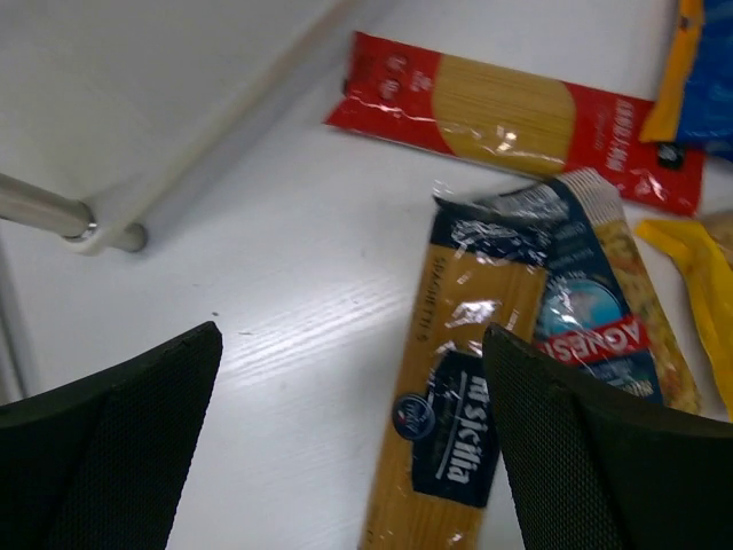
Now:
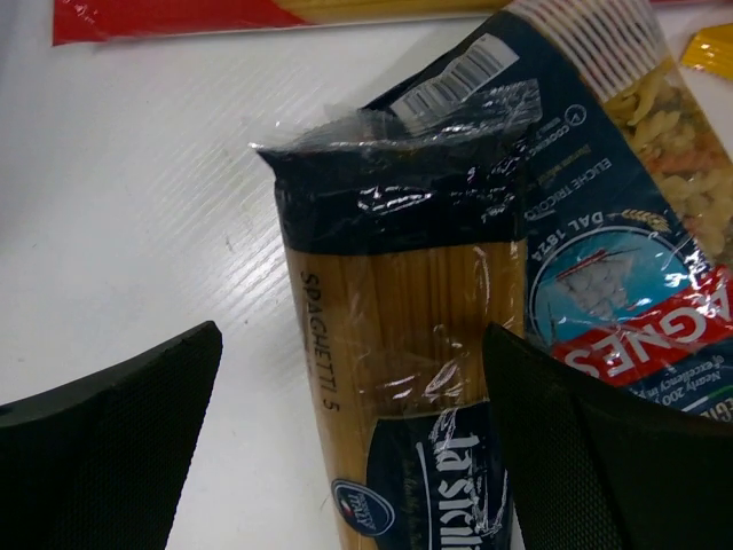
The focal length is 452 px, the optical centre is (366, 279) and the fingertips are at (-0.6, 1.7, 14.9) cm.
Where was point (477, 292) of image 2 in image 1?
[522, 288]
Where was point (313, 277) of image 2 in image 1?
[442, 260]
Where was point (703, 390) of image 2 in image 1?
[621, 375]
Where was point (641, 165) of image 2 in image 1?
[606, 258]
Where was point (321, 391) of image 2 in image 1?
[417, 328]
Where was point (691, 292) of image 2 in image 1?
[621, 323]
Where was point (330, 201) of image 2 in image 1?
[463, 224]
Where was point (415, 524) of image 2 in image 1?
[442, 434]
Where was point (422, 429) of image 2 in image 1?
[469, 363]
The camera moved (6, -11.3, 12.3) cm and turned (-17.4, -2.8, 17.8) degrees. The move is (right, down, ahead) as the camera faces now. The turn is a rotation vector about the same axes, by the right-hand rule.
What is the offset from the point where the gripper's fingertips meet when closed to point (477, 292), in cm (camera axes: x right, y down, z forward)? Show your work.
Same point in image 1: (522, 288)
Lens distortion: small
With the camera's turn undone = (522, 288) rotated by (17.4, 2.8, -17.8) degrees = (530, 91)
Shift in y = 91 - 292 = -201 px
Pixels from centre = 91 - 279 = -188 px
Depth = (focal length * move down - pixels from centre * move ahead) / shift = (452 * (-11.3) - (-188) * 12.3) / (-201) = (-5107.6 - (-2312.4)) / (-201) = -2795.2 / (-201) = 13.9 cm
Right of the camera = (x - centre x) * depth / focal length = (477 - 366) * 13.9 / 452 = 3.4 cm
Down from the camera = (y - centre y) * depth / focal length = (292 - 279) * 13.9 / 452 = 0.4 cm
Offset = (right, down, depth) - fingertips = (3.4, 0.4, 13.9) - (-0.6, 1.7, 14.9) = (4.0, -1.3, -1.0) cm
Would closing now pinch that exact spot? maybe
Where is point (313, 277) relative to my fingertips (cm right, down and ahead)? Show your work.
Same point in image 1: (442, 260)
Lens distortion: small
With the camera's turn undone = (442, 260) rotated by (17.4, 2.8, -17.8) degrees = (438, 89)
Shift in y = 89 - 277 = -188 px
Pixels from centre = 89 - 279 = -190 px
Depth = (focal length * move down - pixels from centre * move ahead) / shift = (452 * (-11.3) - (-190) * 12.3) / (-188) = (-5107.6 - (-2337)) / (-188) = -2770.6 / (-188) = 14.7 cm
Right of the camera = (x - centre x) * depth / focal length = (313 - 366) * 14.7 / 452 = -1.7 cm
Down from the camera = (y - centre y) * depth / focal length = (277 - 279) * 14.7 / 452 = -0.1 cm
Offset = (right, down, depth) - fingertips = (-1.7, -0.1, 14.7) - (-0.6, 1.7, 14.9) = (-1.1, -1.8, -0.2) cm
Would closing now pinch that exact spot? maybe
